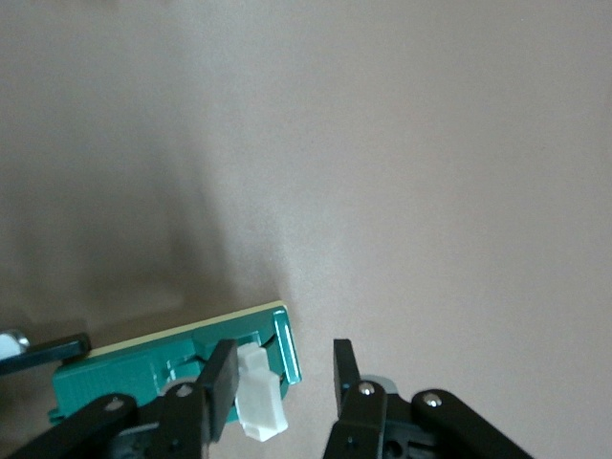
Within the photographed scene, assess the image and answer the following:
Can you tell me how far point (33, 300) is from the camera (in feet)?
0.658

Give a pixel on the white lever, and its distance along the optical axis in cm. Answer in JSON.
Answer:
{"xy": [260, 396], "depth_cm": 15.0}

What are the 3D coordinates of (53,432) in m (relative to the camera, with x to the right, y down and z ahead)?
(-0.070, 0.055, 0.100)

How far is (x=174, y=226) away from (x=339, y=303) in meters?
0.114

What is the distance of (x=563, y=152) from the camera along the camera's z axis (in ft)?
0.938

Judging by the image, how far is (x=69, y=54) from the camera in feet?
0.679

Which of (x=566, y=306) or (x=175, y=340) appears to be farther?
(x=566, y=306)

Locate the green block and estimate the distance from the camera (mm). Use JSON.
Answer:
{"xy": [144, 367], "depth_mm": 186}

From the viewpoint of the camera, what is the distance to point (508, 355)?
0.891ft

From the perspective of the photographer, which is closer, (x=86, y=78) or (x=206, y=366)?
(x=206, y=366)

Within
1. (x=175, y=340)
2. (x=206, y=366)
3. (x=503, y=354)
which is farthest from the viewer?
(x=503, y=354)

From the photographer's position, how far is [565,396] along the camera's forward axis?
11.14 inches

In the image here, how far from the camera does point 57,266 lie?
0.204m

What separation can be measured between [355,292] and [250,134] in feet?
0.400

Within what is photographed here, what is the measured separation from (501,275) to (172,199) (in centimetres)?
23.5

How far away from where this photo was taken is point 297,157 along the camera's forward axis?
237 mm

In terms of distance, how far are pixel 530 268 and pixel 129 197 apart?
0.282 meters

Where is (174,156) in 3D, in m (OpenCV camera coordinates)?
(-0.080, -0.044, 0.219)

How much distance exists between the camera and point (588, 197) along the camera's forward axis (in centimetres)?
29.1
